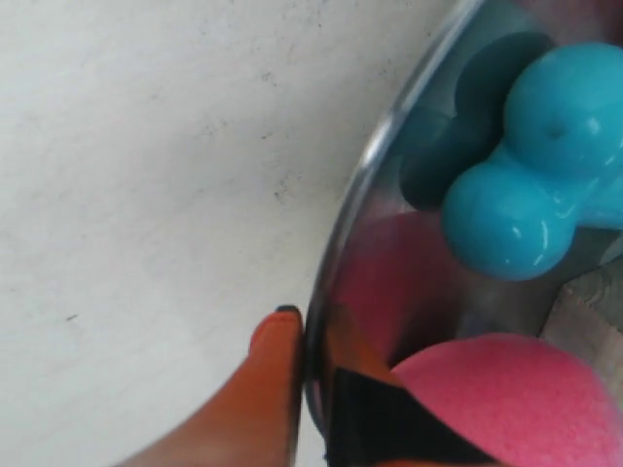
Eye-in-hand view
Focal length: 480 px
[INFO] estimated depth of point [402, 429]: 6.8 centimeters.
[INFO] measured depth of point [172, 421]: 18.6 centimeters.
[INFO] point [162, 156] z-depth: 14.9 centimeters.
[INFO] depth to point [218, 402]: 7.5 centimeters.
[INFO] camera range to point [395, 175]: 12.3 centimeters.
